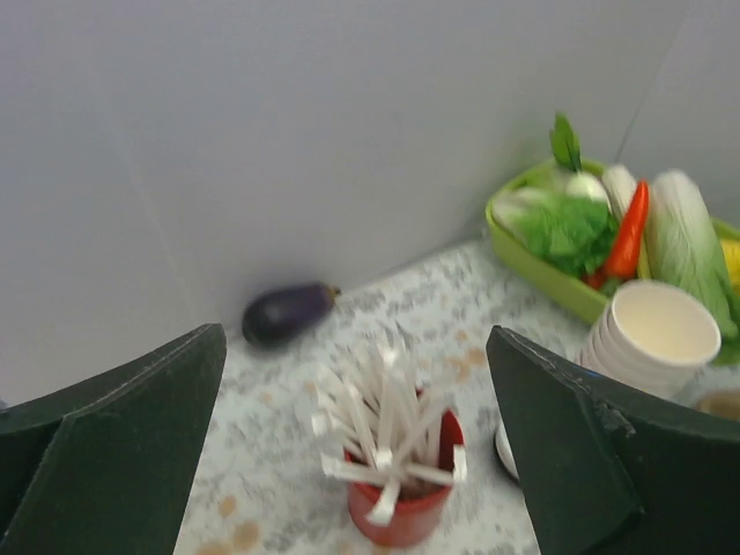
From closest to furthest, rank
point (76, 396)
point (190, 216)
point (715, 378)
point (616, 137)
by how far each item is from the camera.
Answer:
point (76, 396) < point (190, 216) < point (715, 378) < point (616, 137)

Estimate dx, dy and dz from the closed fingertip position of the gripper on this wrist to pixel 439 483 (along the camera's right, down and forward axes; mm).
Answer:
(68, 154, 234)

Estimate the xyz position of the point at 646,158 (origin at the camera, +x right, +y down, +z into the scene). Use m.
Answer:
(0.526, -0.226, 0.826)

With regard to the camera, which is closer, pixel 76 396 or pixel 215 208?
pixel 76 396

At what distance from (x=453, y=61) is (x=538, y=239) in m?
0.25

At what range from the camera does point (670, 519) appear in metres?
0.07

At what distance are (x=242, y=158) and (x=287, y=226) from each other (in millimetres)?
114

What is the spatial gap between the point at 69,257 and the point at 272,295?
0.777 feet

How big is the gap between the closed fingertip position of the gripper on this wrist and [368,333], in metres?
0.51

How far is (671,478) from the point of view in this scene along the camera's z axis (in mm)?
63

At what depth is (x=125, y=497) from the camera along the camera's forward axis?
3.45 inches

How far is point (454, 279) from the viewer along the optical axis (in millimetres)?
719

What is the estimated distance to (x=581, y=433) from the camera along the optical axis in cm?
8.8

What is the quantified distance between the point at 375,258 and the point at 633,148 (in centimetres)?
55.1

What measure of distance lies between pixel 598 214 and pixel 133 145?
55.4cm

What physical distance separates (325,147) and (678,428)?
50.7 cm

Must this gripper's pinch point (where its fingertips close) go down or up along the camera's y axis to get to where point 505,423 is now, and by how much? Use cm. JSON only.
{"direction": "down", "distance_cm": 2.4}

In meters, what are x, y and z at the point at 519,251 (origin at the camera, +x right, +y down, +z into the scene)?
(0.231, -0.044, 0.660)

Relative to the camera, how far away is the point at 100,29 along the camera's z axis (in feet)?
1.17

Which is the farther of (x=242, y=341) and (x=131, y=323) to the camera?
(x=242, y=341)

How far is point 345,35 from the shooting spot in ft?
1.51

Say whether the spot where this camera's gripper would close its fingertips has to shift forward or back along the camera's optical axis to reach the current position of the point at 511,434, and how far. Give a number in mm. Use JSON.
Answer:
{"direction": "back", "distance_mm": 22}

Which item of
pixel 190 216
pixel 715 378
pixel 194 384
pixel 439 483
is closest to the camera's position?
pixel 194 384

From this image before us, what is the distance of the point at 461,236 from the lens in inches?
30.88

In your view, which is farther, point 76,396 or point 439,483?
point 439,483

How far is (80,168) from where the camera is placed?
1.354 ft

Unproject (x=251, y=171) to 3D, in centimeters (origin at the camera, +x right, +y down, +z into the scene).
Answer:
(-12.2, -12.2, 50.4)
